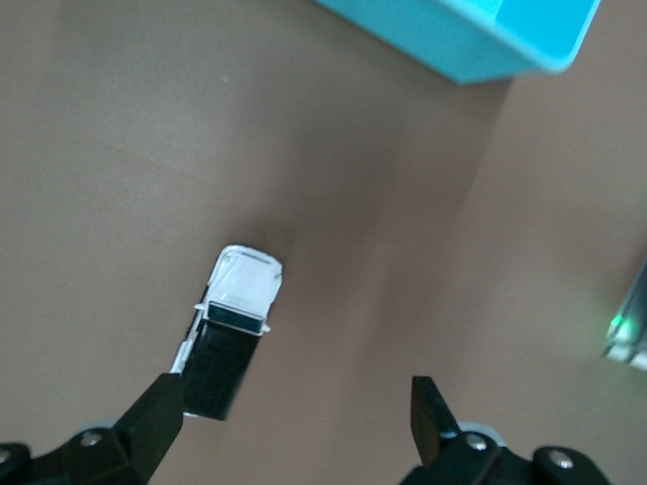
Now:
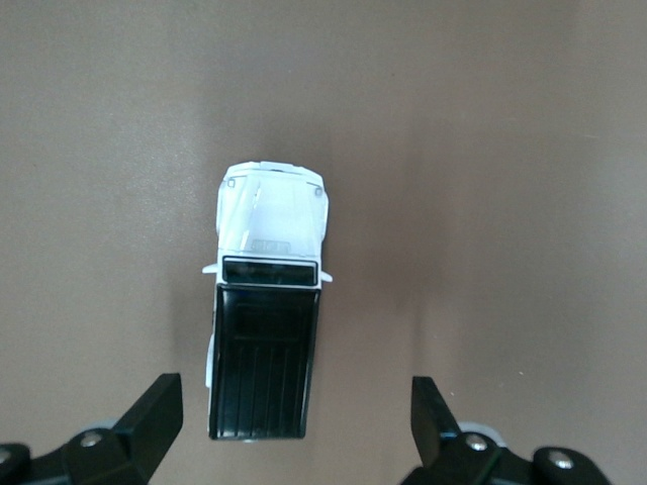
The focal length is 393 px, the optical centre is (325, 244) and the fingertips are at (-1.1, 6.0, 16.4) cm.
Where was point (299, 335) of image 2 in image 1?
[242, 359]
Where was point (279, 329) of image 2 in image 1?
[231, 353]
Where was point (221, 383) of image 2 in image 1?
[187, 376]
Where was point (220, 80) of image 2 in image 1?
[238, 189]
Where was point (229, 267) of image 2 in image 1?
[212, 309]
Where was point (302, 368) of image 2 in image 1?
[237, 378]
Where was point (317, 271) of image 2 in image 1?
[262, 324]
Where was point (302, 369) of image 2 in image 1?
[237, 378]
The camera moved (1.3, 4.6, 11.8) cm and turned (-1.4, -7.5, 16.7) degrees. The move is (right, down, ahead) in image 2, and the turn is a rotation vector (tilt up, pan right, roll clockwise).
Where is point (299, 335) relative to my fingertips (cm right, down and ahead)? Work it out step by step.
In image 1: (242, 359)
Lens distortion: small
With the camera's turn undone = (242, 359) rotated by (1.4, 7.5, -16.7) degrees = (328, 359)
Disparity in x = 328 - 299 = 29 px
Pixels from centre = 328 - 325 = 3 px
Depth = (focal length * move right - pixels from centre * move ahead) / disparity = (393 * 1.3 - 3 * 11.8) / 29 = (510.9 - 35.4) / 29 = 475.5 / 29 = 16.4 cm
Right of the camera = (x - centre x) * depth / focal length = (299 - 325) * 16.4 / 393 = -1.1 cm
Down from the camera = (y - centre y) * depth / focal length = (335 - 244) * 16.4 / 393 = 3.8 cm
From the fingertips = (right, down, depth) - fingertips = (-1.1, 3.8, 16.4) - (-1.1, 6.0, 16.4) = (0.0, -2.2, 0.0) cm
Would the fingertips close on that exact spot? no
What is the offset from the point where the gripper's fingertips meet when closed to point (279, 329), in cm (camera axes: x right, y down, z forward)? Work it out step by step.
In image 1: (231, 353)
Lens distortion: small
With the camera's turn undone = (231, 353) rotated by (1.4, 7.5, -16.7) degrees = (317, 356)
Disparity in x = 317 - 279 = 38 px
Pixels from centre = 317 - 325 = -8 px
Depth = (focal length * move right - pixels from centre * move ahead) / disparity = (393 * 1.3 - (-8) * 11.8) / 38 = (510.9 - (-94.4)) / 38 = 605.3 / 38 = 15.9 cm
Right of the camera = (x - centre x) * depth / focal length = (279 - 325) * 15.9 / 393 = -1.9 cm
Down from the camera = (y - centre y) * depth / focal length = (329 - 244) * 15.9 / 393 = 3.4 cm
From the fingertips = (right, down, depth) - fingertips = (-1.9, 3.4, 15.9) - (-1.1, 6.0, 16.4) = (-0.8, -2.6, -0.5) cm
Would the fingertips close on that exact spot? no
